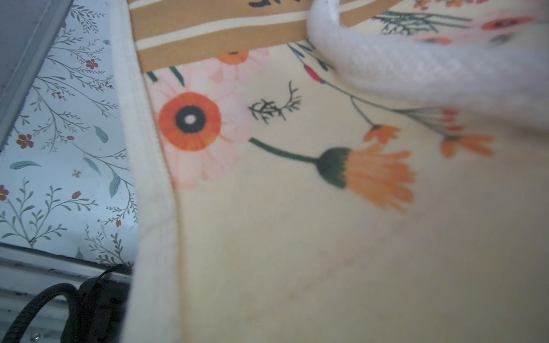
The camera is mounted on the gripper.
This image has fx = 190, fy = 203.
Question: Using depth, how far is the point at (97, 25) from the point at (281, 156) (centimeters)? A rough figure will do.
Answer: around 37 cm

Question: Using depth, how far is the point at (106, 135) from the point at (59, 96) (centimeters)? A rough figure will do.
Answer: around 8 cm

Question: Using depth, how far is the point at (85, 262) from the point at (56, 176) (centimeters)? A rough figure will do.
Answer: around 11 cm

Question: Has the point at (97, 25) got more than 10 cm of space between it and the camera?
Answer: yes

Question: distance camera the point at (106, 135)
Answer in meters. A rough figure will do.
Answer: around 0.26 m

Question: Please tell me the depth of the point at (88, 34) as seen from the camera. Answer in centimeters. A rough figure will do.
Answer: around 27 cm

